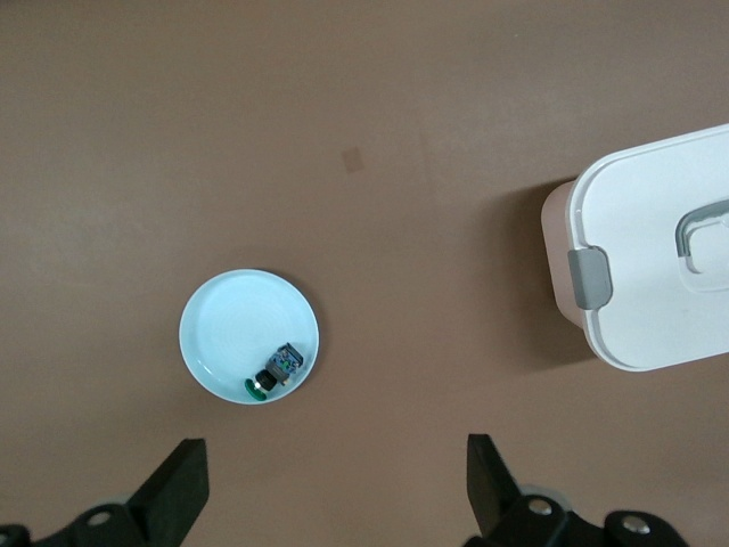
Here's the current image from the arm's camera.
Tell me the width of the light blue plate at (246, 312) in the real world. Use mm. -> roughly 184mm
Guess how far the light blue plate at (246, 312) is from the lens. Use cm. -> 59.7cm from the camera.
